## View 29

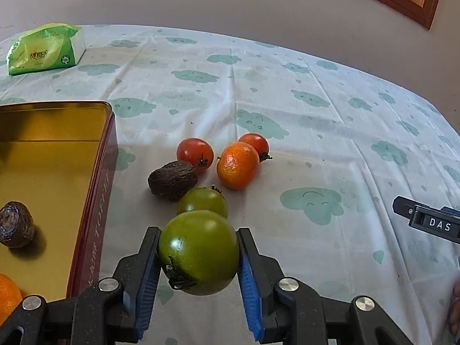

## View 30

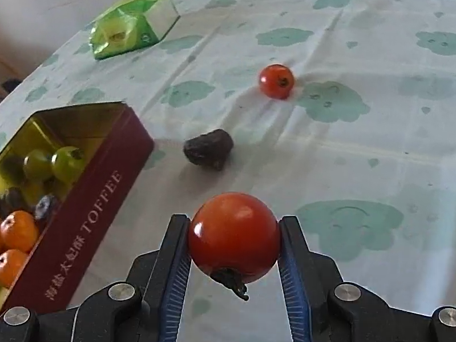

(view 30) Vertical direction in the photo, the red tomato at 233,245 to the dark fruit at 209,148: up.
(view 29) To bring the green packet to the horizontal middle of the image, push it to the right.
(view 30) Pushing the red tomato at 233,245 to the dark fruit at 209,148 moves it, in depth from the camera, farther
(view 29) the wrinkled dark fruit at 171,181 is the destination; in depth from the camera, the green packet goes closer
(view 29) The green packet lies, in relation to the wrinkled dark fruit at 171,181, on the left side of it in the image.
